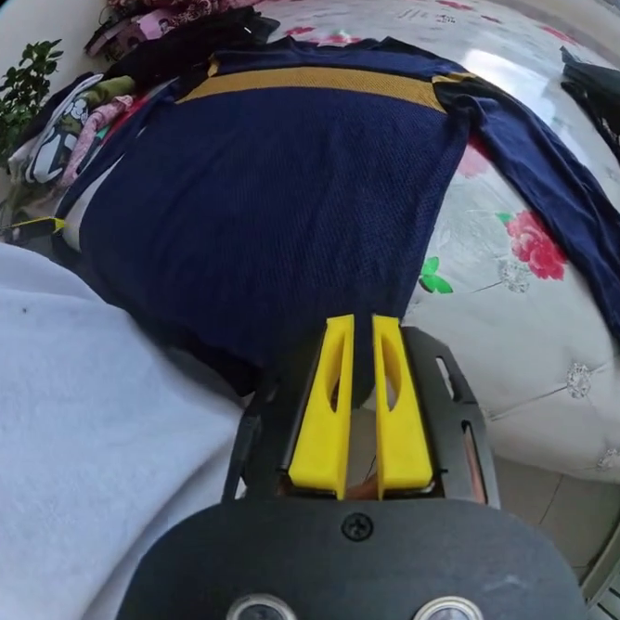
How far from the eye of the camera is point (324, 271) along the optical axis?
0.240m

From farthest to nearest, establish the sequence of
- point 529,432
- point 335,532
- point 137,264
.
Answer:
point 137,264 → point 529,432 → point 335,532

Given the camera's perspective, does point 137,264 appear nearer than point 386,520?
No

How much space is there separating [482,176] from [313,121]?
0.742 ft

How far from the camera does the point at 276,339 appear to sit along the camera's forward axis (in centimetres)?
24.7

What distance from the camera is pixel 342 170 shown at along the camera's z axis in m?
0.267

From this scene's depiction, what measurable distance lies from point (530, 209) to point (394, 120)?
0.671 feet

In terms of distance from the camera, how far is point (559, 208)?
207mm

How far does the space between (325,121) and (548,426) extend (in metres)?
0.438

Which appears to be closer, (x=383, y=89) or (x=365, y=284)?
(x=365, y=284)

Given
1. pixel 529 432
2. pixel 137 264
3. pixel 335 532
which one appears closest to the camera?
pixel 335 532

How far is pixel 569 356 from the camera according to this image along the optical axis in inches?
6.75

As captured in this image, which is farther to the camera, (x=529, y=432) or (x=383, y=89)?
(x=383, y=89)

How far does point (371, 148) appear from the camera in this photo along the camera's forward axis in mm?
272

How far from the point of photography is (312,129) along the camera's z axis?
0.969 ft

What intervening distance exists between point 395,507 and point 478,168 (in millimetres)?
345

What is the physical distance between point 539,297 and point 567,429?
13.9cm

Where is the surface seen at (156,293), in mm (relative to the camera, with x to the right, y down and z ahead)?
(-183, -21, 286)

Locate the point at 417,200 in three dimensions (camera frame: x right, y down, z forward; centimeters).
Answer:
(10.8, -11.6, 24.4)

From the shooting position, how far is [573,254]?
190mm

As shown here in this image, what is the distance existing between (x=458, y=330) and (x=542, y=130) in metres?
0.366

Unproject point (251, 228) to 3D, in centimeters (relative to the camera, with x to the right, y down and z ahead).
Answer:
(-6.2, -8.5, 26.6)

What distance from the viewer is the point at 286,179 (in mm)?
277
